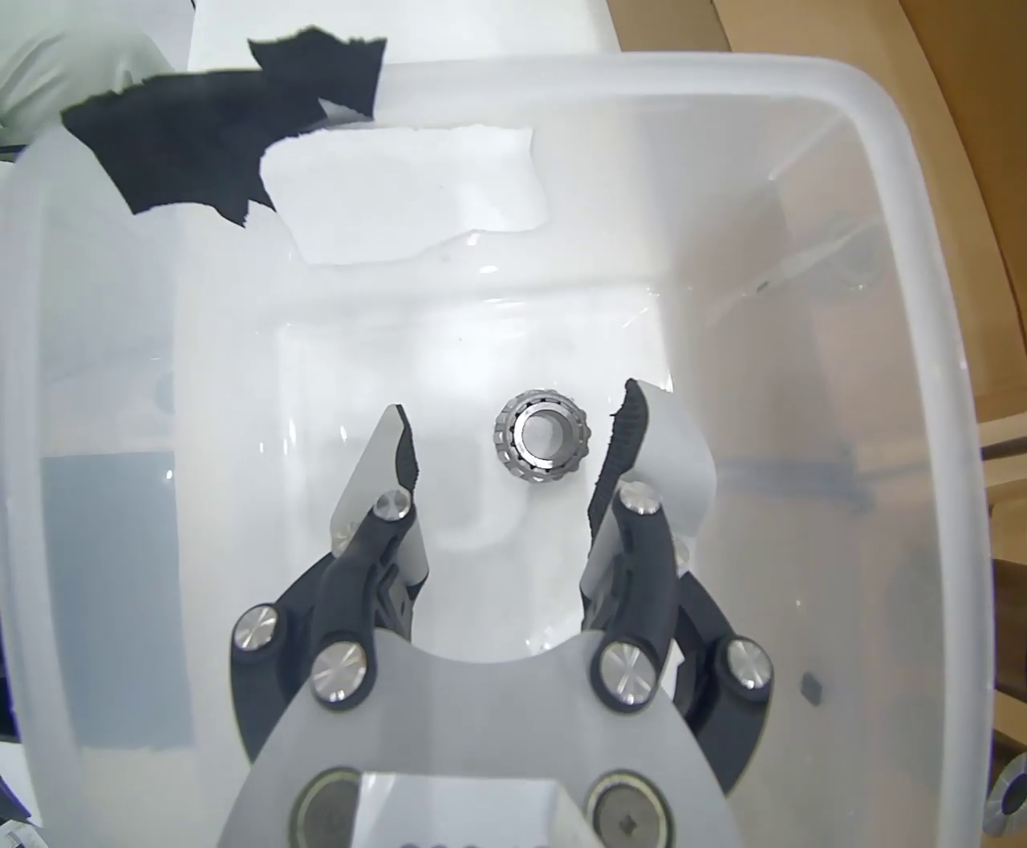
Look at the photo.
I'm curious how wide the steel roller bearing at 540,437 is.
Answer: Approx. 4.0cm
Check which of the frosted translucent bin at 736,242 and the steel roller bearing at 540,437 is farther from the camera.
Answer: The steel roller bearing
